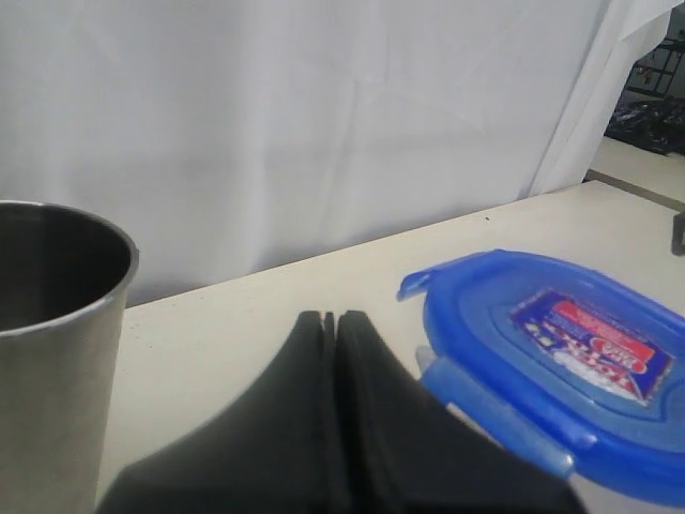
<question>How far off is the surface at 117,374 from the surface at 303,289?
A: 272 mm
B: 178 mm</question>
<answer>B</answer>
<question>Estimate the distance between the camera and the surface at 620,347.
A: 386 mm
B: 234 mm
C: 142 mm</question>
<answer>C</answer>
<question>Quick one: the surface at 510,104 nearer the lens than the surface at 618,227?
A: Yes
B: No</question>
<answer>A</answer>
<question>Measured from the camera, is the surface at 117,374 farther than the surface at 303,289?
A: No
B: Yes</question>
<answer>A</answer>
